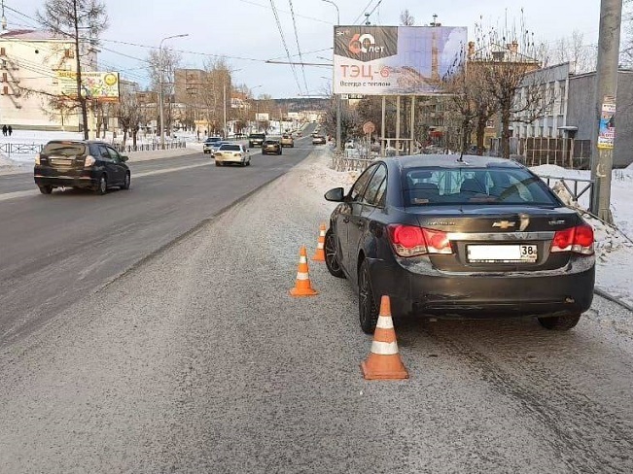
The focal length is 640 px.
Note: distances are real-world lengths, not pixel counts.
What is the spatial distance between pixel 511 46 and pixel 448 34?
17.1 ft

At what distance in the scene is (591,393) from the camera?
412 centimetres

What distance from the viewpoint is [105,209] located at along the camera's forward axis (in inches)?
578

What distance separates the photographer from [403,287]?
15.7 ft

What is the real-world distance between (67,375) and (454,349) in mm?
2885

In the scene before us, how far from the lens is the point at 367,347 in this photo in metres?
5.11

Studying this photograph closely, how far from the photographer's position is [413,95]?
33.9 meters

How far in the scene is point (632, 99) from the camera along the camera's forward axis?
38156mm

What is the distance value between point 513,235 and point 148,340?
118 inches

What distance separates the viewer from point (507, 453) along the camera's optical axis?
3.34m

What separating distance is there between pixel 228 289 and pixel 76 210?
8617 mm

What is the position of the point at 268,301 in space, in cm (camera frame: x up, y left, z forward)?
(-67, 49, 656)

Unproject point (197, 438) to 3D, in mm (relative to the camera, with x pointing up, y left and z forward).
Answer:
(-1106, 650, 3501)

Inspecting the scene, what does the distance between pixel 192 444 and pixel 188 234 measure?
7.88 metres

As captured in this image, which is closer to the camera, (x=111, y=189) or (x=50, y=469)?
(x=50, y=469)

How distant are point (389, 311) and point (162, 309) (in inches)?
103

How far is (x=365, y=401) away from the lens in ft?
13.2

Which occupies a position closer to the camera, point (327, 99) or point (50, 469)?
point (50, 469)

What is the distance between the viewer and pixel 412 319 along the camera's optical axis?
4.84 meters

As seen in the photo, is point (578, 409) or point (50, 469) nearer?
point (50, 469)

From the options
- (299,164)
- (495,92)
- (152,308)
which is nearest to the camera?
(152,308)

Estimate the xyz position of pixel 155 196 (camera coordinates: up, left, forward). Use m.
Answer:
(1.14, 4.56, 18.06)

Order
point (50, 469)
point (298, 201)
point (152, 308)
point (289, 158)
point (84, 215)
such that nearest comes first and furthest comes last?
point (50, 469) < point (152, 308) < point (84, 215) < point (298, 201) < point (289, 158)
